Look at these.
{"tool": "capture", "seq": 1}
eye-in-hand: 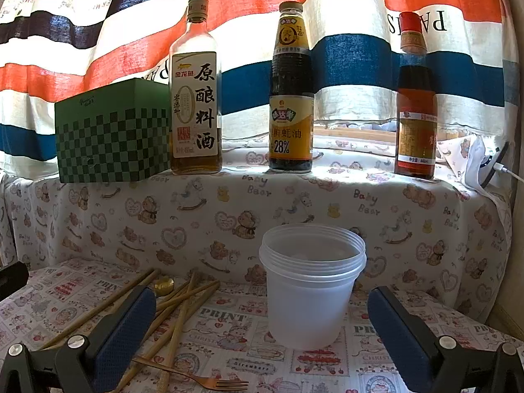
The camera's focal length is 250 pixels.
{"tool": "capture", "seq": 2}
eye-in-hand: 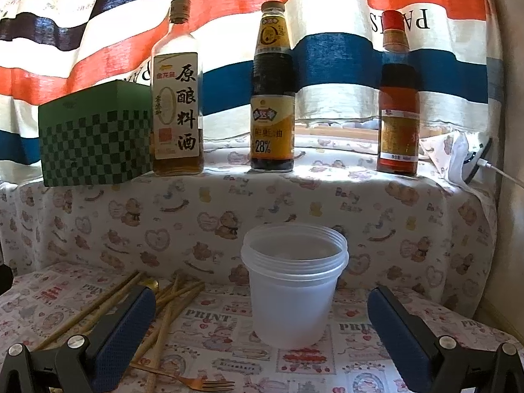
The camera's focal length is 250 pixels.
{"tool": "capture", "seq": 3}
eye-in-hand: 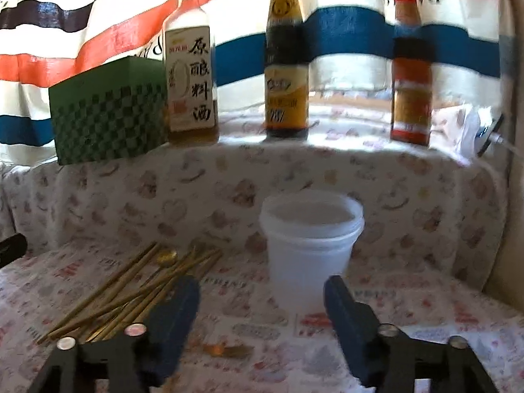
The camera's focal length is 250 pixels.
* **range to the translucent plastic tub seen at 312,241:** 197 mm
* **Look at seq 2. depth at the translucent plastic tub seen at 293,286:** 193 mm
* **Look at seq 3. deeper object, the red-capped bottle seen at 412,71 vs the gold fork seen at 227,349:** the red-capped bottle
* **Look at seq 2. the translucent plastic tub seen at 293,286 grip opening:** 75 mm
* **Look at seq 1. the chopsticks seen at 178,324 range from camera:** 245 mm
